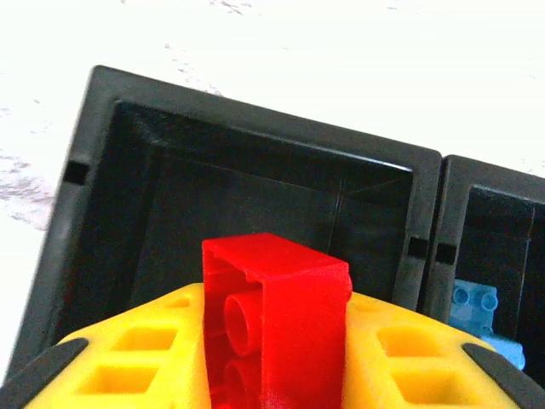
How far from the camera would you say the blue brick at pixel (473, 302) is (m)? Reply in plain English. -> The distance from the camera to the blue brick at pixel (473, 302) is 0.171 meters.
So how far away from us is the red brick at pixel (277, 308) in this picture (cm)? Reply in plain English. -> The distance from the camera to the red brick at pixel (277, 308) is 6.8 centimeters.
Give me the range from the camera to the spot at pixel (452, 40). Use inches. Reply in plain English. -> The depth of the spot at pixel (452, 40) is 8.2 inches.
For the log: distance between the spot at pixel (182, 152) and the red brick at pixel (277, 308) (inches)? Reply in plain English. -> A straight line from the spot at pixel (182, 152) to the red brick at pixel (277, 308) would be 4.6 inches long.
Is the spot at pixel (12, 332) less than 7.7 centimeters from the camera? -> No.
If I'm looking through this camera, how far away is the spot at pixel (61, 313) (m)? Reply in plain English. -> Relative to the camera, the spot at pixel (61, 313) sits at a depth of 0.100 meters.
